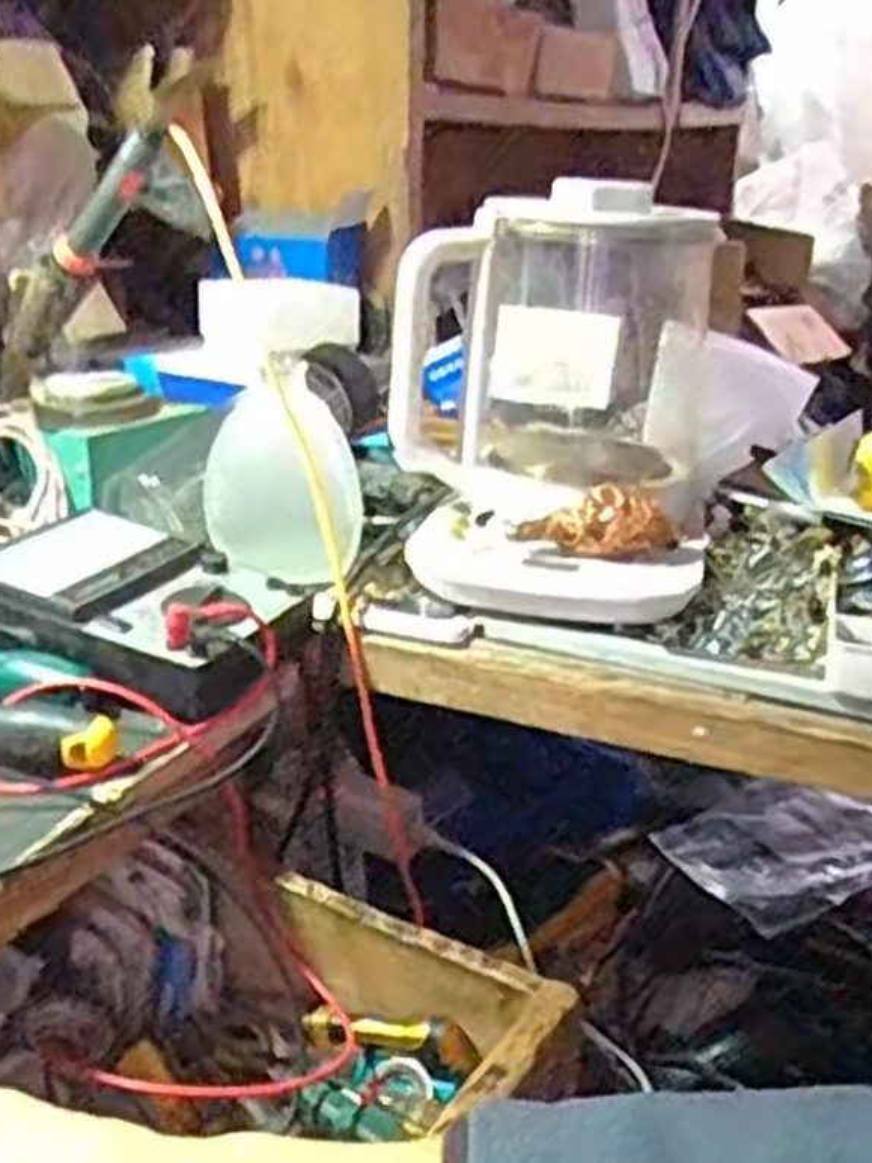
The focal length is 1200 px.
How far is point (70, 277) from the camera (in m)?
0.758
